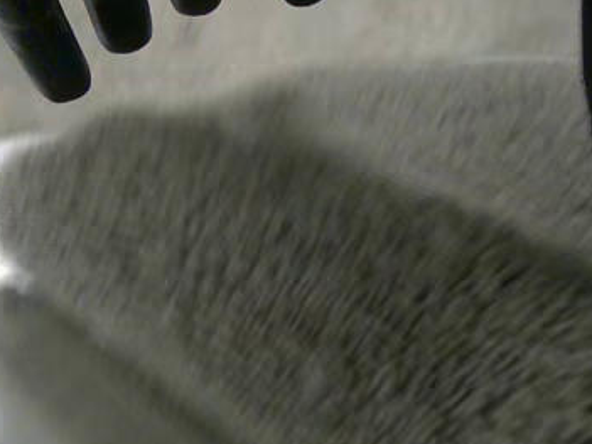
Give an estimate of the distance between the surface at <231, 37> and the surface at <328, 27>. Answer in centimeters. 12.1 cm
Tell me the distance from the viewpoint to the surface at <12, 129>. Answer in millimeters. 621 mm
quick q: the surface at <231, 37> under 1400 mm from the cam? yes
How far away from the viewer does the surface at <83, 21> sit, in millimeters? 629 mm
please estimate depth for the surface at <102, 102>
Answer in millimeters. 657 mm
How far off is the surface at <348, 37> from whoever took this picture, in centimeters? 78.2 cm
